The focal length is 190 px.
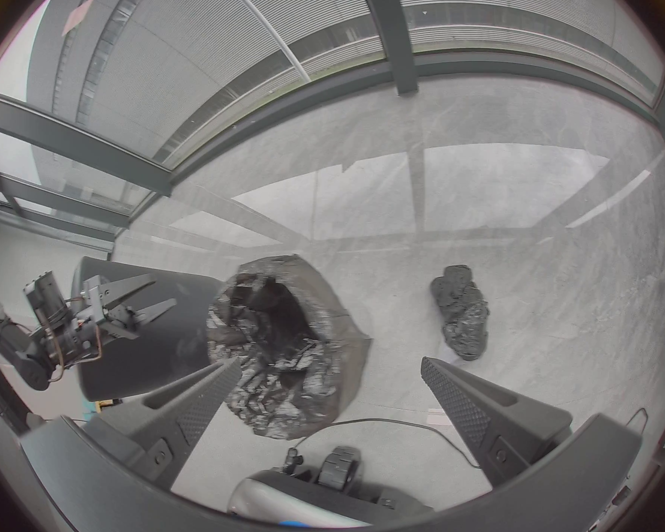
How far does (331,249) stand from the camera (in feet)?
1.57

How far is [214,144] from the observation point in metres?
0.78

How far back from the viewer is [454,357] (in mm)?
329

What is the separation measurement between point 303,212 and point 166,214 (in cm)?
114.7

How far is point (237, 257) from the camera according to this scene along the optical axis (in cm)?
62.1

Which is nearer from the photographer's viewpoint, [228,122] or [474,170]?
[474,170]

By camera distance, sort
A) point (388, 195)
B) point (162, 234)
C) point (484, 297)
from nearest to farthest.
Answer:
point (484, 297) < point (388, 195) < point (162, 234)

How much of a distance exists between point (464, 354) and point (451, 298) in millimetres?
100

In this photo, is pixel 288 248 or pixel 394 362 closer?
pixel 394 362

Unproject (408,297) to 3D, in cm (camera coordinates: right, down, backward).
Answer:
(16.0, 6.7, -38.9)

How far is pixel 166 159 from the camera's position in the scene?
0.89 meters

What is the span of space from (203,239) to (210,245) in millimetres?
74

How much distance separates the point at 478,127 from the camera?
35.5 cm

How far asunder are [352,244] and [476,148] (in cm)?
39.0

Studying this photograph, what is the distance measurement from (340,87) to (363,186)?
16.32 inches

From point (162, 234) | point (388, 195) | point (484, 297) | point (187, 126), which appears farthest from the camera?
point (162, 234)

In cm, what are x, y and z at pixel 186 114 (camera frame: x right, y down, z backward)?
(-68.2, -71.1, -62.1)

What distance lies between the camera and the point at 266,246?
0.57 m

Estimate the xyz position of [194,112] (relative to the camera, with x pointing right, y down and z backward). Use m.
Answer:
(-0.633, -0.708, -0.621)

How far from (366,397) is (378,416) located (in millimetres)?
55

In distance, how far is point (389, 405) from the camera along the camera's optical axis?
36.2 centimetres

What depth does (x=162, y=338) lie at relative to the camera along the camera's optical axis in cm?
31.1

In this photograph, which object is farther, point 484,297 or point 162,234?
point 162,234
